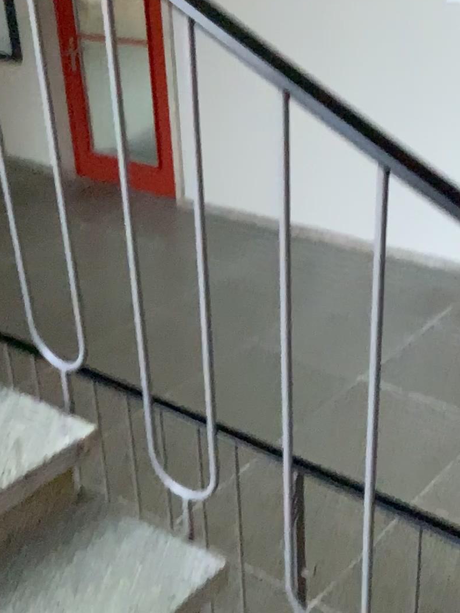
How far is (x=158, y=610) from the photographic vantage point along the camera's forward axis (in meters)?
1.46

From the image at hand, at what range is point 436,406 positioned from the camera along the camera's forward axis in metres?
4.29

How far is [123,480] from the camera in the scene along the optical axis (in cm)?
338

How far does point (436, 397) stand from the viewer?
4.37 metres

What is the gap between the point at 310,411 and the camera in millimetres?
4228

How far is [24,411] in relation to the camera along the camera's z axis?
1.71 m

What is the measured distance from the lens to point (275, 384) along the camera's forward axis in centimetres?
133
